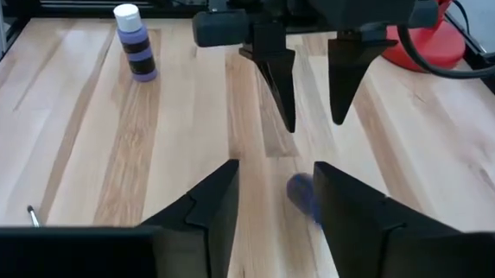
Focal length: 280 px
In the tool frame, the up-or-down offset from the tool line to the small blue white-capped paint bottle located at (x=131, y=28) is 5 cm up.
In this image, the small blue white-capped paint bottle located at (x=131, y=28) sits on the gripper's left.
The gripper's remaining advance to be level with the small blue white-capped paint bottle located at (x=131, y=28) is 25 cm.
